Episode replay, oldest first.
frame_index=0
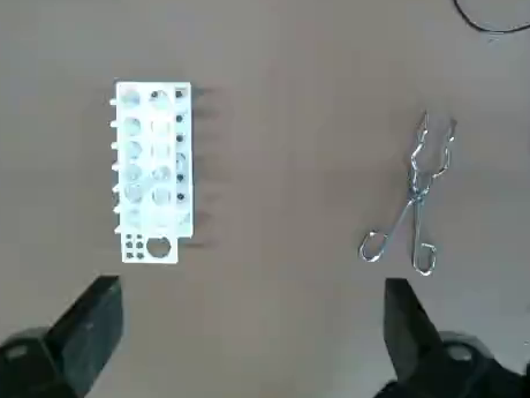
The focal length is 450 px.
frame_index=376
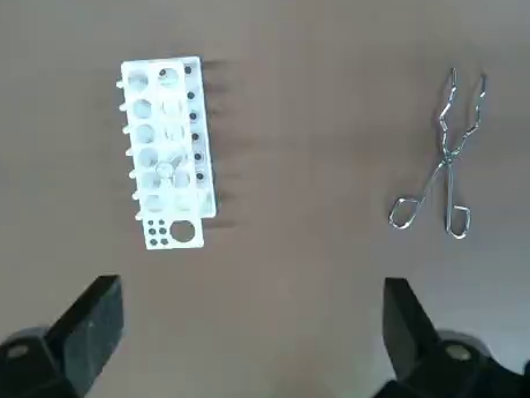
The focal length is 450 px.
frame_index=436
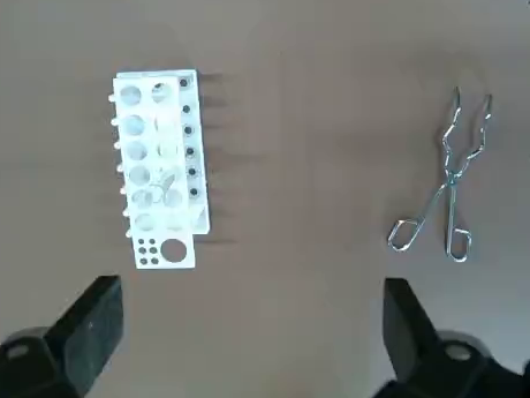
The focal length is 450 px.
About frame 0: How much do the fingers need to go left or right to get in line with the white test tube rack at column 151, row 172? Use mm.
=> left 153
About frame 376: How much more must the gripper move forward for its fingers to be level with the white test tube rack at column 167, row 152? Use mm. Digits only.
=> 356
